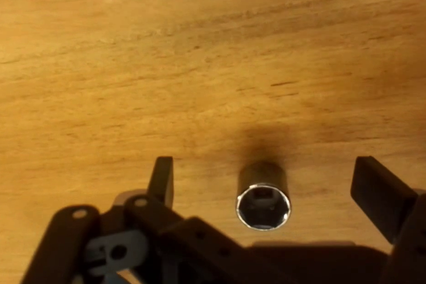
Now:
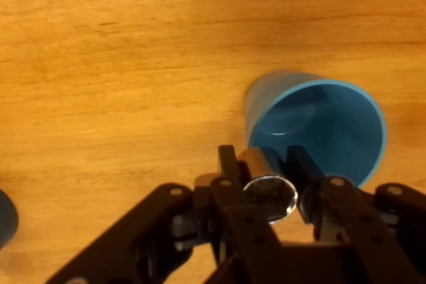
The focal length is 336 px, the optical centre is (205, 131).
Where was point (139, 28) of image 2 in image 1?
[326, 87]
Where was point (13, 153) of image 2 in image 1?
hidden
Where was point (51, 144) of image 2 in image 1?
hidden
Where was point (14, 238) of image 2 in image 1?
out of view
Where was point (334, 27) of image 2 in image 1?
out of view
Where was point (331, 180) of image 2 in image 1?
on the gripper
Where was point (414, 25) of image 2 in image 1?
out of view
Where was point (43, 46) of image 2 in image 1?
[195, 114]
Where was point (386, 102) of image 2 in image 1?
out of view
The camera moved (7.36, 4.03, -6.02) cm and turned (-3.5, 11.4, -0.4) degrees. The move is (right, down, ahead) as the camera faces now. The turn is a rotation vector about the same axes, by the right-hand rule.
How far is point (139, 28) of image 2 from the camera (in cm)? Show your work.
In image 1: (326, 87)
Lens distortion: small
Without the rotation = (326, 87) rotated by (3.5, -11.4, 0.4) degrees = (256, 69)
Shift in x = 256 − 139 = 117 px
Pixels from centre = 256 − 205 = 51 px
Depth = (focal length × move right − pixels from centre × move ahead) / shift = (336 × 7.36 − 51 × (-6.02)) / 117 = (2472.96 − (-307.02)) / 117 = 2779.98 / 117 = 23.8 cm
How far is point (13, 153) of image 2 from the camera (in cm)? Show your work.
In image 1: hidden, so can't triangulate
Depth ≈ 26.9 cm
